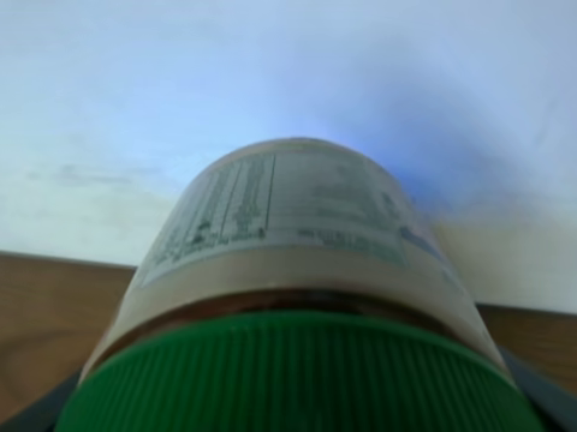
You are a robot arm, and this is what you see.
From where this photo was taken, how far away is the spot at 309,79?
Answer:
16.5 cm.
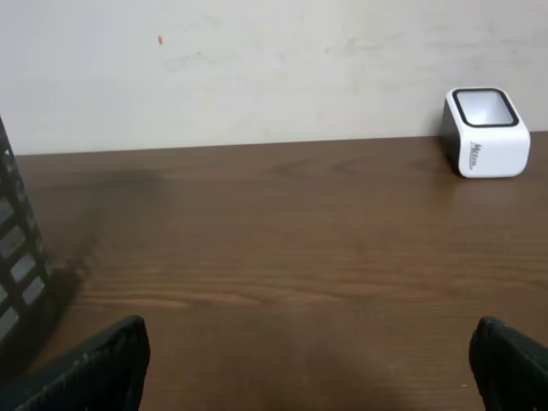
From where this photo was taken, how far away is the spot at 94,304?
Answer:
34.0 cm.
